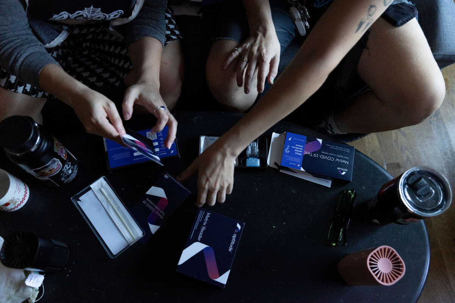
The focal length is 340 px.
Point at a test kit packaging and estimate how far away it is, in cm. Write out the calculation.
Pixel: (311, 158)
Edge pixels: (270, 149), (353, 166)
Size in pixels = sqrt((353 - 270)^2 + (166 - 149)^2) = 85 px
Real size ≈ 18.1 cm
Depth = focal length * real size / size in pixels = 340 * 18.1 / 85 = 72.4 cm
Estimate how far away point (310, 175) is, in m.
0.72
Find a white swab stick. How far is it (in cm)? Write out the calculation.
Pixel: (117, 212)
Edge pixels: (101, 187), (134, 239)
Size in pixels = sqrt((134 - 101)^2 + (239 - 187)^2) = 62 px
Real size ≈ 12.4 cm
Depth = focal length * real size / size in pixels = 340 * 12.4 / 62 = 68.0 cm
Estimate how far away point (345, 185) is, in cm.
72.2
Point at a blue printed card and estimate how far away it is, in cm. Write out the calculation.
Pixel: (136, 156)
Edge pixels: (107, 156), (175, 141)
Size in pixels = sqrt((175 - 107)^2 + (156 - 141)^2) = 70 px
Real size ≈ 14.9 cm
Depth = focal length * real size / size in pixels = 340 * 14.9 / 70 = 72.4 cm
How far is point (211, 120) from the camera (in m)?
0.77
